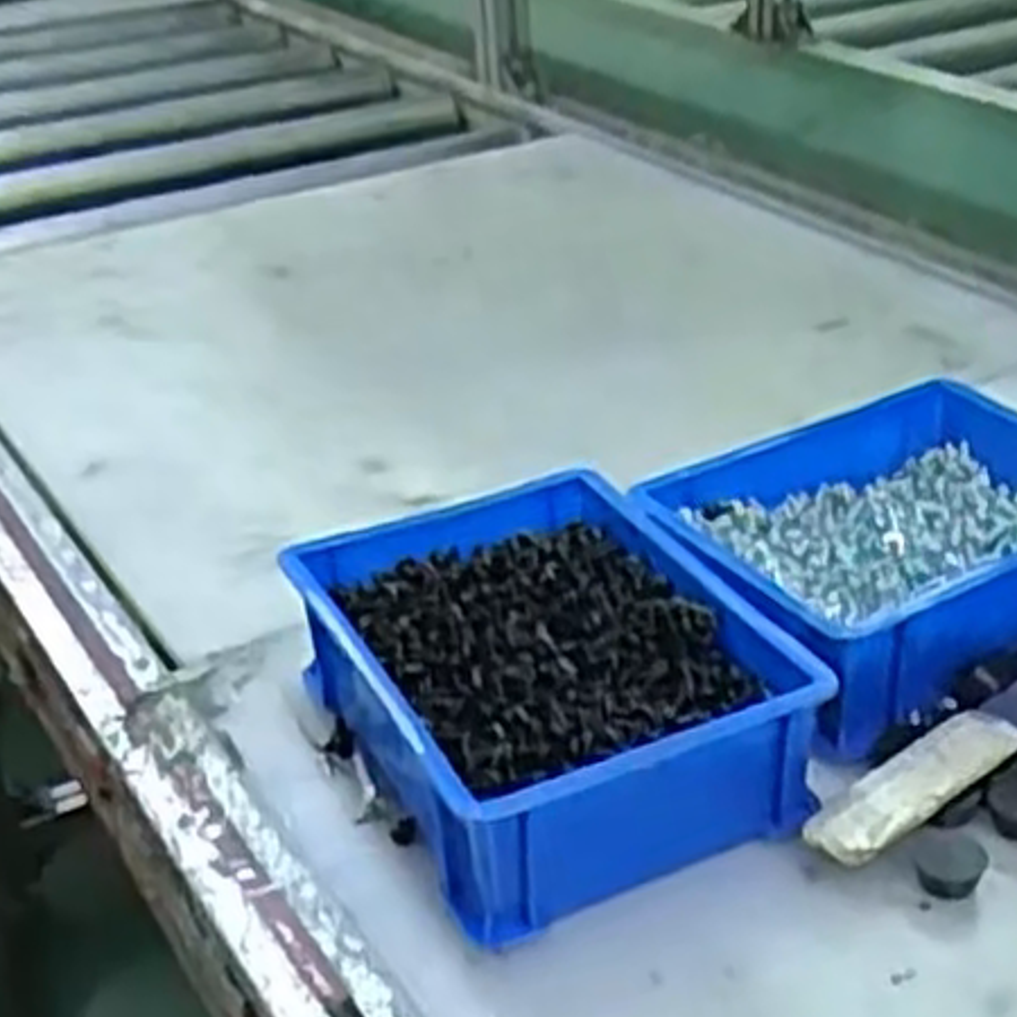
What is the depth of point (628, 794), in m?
0.556
